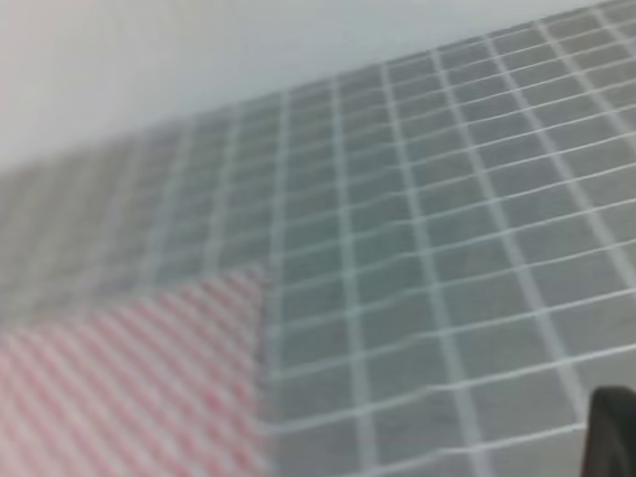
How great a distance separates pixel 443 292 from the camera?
45.1 centimetres

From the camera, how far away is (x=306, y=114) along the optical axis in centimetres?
74.6

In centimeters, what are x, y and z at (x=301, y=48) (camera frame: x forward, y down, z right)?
(78.6, -18.4, -1.6)

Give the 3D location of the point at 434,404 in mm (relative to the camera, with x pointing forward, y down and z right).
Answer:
(378, 80, 56)

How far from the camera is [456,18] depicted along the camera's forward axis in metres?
0.765

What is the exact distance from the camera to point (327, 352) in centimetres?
43.7

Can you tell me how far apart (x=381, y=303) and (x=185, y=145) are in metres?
0.377

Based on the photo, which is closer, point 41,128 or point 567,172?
point 567,172

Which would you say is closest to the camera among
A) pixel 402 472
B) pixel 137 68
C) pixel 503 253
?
pixel 402 472

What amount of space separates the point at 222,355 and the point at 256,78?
0.407 metres

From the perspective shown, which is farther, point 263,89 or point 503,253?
point 263,89

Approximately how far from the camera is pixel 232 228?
23.56 inches

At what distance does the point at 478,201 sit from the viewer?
52.3 cm

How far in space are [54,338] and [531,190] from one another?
1.097ft

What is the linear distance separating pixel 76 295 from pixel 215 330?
0.150 m

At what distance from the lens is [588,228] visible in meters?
0.459

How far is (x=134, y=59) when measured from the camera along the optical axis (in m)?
0.796

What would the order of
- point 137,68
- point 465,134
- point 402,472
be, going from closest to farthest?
point 402,472
point 465,134
point 137,68

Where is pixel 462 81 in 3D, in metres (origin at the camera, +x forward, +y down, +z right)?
(0.700, -0.137, 0.126)

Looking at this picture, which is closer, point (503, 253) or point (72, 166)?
point (503, 253)

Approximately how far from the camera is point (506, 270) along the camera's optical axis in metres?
0.450

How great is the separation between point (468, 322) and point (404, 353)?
0.039 meters

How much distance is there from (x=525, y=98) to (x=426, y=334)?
28.5 centimetres
